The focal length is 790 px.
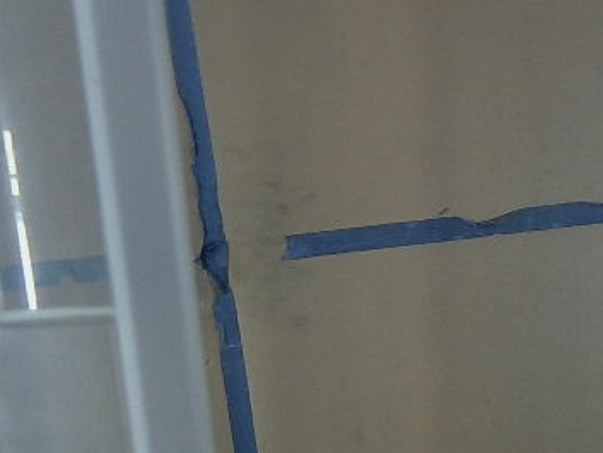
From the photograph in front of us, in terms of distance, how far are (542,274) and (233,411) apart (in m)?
0.14

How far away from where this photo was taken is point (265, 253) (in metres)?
0.33

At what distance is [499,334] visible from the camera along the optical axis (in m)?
0.33

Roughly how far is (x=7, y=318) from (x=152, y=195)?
8.0 cm

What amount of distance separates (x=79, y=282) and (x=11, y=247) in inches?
1.18

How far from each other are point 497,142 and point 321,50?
0.261ft

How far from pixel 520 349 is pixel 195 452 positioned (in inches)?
5.85

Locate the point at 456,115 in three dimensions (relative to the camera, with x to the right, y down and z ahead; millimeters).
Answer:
(63, -45, 319)

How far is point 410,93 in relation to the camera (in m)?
0.32

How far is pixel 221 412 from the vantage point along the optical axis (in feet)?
1.12

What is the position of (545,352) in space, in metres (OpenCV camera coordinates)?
(0.106, 0.055, 0.334)

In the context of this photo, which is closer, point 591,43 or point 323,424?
point 591,43

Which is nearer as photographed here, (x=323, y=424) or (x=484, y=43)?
(x=484, y=43)

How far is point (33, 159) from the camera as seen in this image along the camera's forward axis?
32.4 cm

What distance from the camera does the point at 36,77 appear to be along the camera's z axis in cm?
31.9

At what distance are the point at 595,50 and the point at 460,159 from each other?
0.224 feet

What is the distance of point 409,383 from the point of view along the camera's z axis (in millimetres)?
338

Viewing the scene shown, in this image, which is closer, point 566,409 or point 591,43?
point 591,43

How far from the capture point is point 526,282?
330mm

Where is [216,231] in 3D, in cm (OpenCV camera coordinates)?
(-3.5, 0.2, 32.8)

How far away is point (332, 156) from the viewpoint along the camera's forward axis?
1.058 ft
